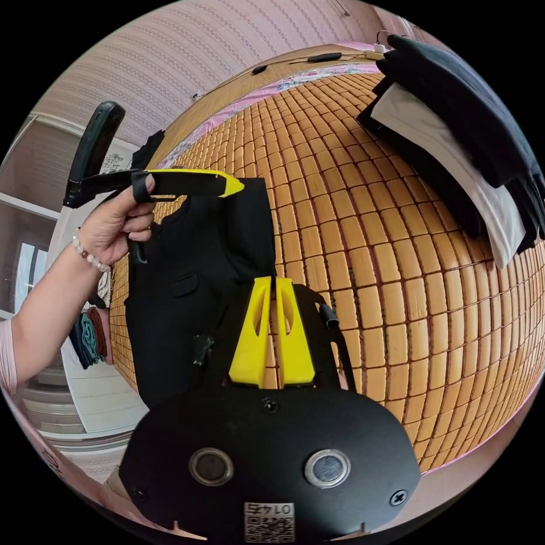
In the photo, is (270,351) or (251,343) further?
(270,351)

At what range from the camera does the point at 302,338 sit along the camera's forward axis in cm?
7.1

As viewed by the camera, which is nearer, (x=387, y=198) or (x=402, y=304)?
(x=402, y=304)

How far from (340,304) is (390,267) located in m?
0.060

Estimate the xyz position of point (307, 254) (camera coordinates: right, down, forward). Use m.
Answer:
(0.037, -0.019, 0.169)

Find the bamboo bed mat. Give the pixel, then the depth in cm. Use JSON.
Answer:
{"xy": [351, 238], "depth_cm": 15.1}

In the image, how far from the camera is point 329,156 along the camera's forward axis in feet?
0.594

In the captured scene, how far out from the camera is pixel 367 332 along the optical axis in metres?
0.127

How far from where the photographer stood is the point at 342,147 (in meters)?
0.176

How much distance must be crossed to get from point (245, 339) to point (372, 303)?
120 mm

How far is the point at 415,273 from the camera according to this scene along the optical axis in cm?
11.5

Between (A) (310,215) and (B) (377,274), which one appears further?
(A) (310,215)

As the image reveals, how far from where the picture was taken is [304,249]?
173mm

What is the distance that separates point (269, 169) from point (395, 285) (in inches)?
8.97

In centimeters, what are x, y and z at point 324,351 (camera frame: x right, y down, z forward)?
(2.3, 3.5, 6.5)

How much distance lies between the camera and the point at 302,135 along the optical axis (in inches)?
8.25

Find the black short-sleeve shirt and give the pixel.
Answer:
(183, 319)

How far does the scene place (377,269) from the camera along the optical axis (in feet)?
0.441

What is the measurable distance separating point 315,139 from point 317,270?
0.677 feet
